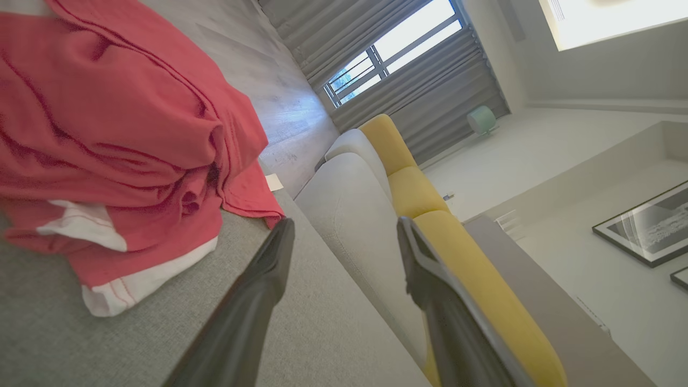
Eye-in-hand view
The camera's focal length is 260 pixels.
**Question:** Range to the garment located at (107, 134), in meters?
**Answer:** It's 0.127 meters away.

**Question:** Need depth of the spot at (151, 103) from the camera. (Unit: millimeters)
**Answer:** Roughly 134 millimeters.

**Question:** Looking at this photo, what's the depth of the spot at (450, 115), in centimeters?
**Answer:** About 346.8 centimeters.

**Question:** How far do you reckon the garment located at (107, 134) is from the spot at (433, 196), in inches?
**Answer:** Around 74.9 inches.

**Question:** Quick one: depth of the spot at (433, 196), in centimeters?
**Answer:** Close to 187.3 centimeters.

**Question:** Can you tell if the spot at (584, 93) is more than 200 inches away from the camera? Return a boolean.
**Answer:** False

